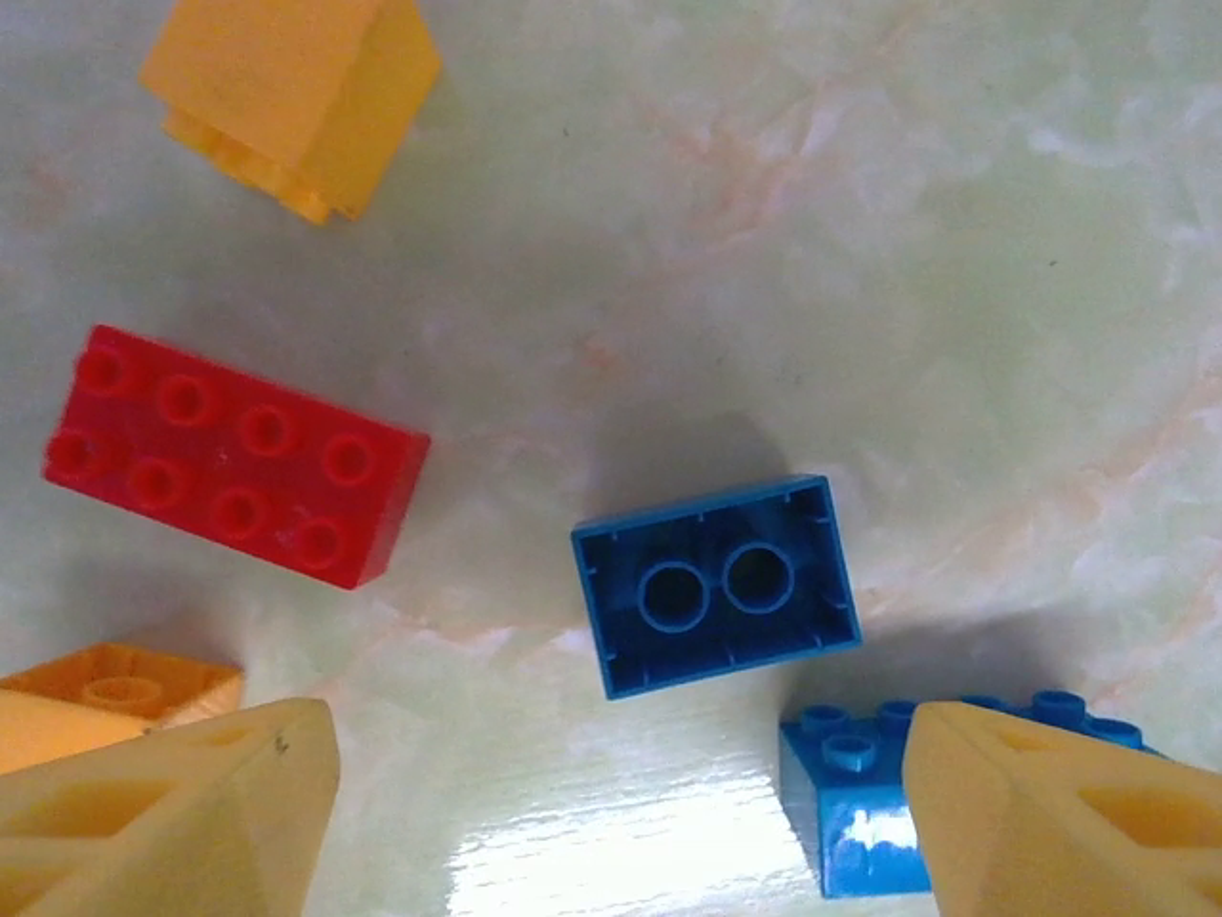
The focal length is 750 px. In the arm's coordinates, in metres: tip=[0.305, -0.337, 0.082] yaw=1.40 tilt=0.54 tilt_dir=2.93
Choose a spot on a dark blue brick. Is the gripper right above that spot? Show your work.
Dark blue brick: pixel (716, 583)
Where the gripper would land: (614, 626)
Gap right in the image ≈ 0.020 m
Gap up in the image ≈ 0.008 m
Image right, in the arm's axes = (cos(yaw), sin(yaw)) = (cos(1.40), sin(1.40)) = (0.170, 0.985)
Image up, in the arm's axes = (-sin(yaw), cos(yaw)) = (-0.985, 0.170)
Move = gap right × image right + gap up × image up = 0.020 × (0.170, 0.985) + 0.008 × (-0.985, 0.170) = (-0.004, 0.021) m
New position = tip + move = (0.305, -0.337) + (-0.004, 0.021) = (0.301, -0.316) m
Length of the move = √((-0.004)² + 0.021²) = 0.021 m
Lined up (within 0.02 m)? 0.021 ≥ 0.02, so no
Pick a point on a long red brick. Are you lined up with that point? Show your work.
Long red brick: pixel (235, 457)
Where the gripper would land: (614, 626)
Gap right in the image ≈ -0.071 m
Gap up in the image ≈ 0.030 m
Image right, in the arm's axes = (cos(yaw), sin(yaw)) = (cos(1.40), sin(1.40)) = (0.170, 0.985)
Image up, in the arm's axes = (-sin(yaw), cos(yaw)) = (-0.985, 0.170)
Move = gap right × image right + gap up × image up = -0.071 × (0.170, 0.985) + 0.030 × (-0.985, 0.170) = (-0.042, -0.065) m
New position = tip + move = (0.305, -0.337) + (-0.042, -0.065) = (0.263, -0.402) m
Length of the move = √((-0.042)² + (-0.065)²) = 0.077 m
Lined up (within 0.02 m)? 0.077 ≥ 0.02, so no
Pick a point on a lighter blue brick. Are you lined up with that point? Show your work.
Lighter blue brick: pixel (869, 791)
Where the gripper would land: (614, 626)
Gap right in the image ≈ 0.044 m
Gap up in the image ≈ -0.026 m
Image right, in the arm's axes = (cos(yaw), sin(yaw)) = (cos(1.40), sin(1.40)) = (0.170, 0.985)
Image up, in the arm's axes = (-sin(yaw), cos(yaw)) = (-0.985, 0.170)
Move = gap right × image right + gap up × image up = 0.044 × (0.170, 0.985) + (-0.026) × (-0.985, 0.170) = (0.033, 0.039) m
New position = tip + move = (0.305, -0.337) + (0.033, 0.039) = (0.338, -0.298) m
Length of the move = √(0.033² + 0.039²) = 0.051 m
Lined up (within 0.02 m)? 0.051 ≥ 0.02, so no
